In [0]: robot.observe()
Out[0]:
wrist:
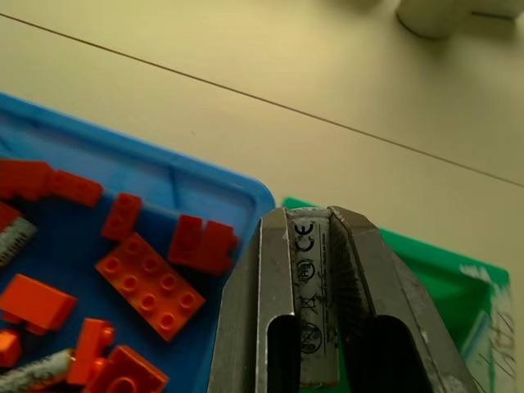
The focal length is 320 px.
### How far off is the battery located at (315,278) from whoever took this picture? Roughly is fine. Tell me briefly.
It's roughly 9 cm from the lens.

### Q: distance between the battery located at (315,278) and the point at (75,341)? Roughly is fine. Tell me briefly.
About 16 cm apart.

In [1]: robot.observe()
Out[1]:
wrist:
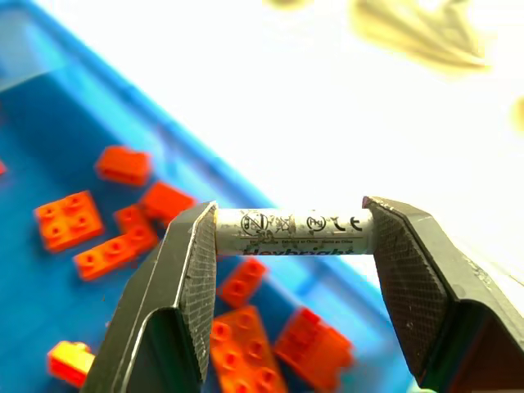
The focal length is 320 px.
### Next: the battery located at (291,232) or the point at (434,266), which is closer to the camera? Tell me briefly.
Going with the point at (434,266).

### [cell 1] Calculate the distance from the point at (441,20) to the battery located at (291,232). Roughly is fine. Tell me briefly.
It comes to 41 cm.

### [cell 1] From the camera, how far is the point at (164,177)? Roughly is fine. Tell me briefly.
It's roughly 22 cm from the lens.

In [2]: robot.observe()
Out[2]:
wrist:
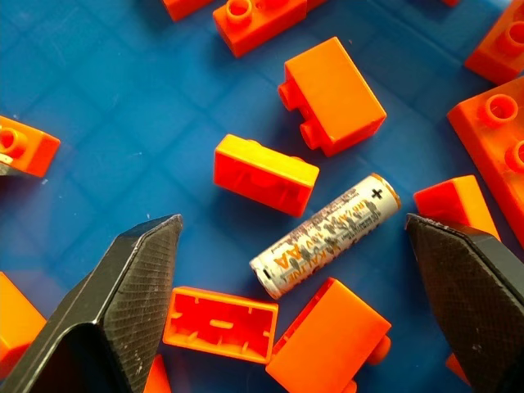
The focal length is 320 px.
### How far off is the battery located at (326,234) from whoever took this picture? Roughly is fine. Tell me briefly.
I'd say 10 cm.

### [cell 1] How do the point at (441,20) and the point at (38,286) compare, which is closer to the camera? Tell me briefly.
The point at (38,286) is closest.

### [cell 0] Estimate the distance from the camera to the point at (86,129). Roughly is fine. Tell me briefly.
Approximately 19 cm.

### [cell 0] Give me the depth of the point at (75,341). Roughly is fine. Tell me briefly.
The camera is 18 cm from the point at (75,341).

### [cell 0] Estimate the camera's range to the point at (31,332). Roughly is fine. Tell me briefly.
About 18 cm from the camera.

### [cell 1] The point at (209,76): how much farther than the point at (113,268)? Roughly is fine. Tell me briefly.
It's 11 cm deeper.

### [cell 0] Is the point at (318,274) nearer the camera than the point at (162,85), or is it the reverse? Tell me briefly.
The point at (318,274) is in front.

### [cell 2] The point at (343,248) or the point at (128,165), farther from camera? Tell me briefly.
The point at (128,165) is the more distant one.

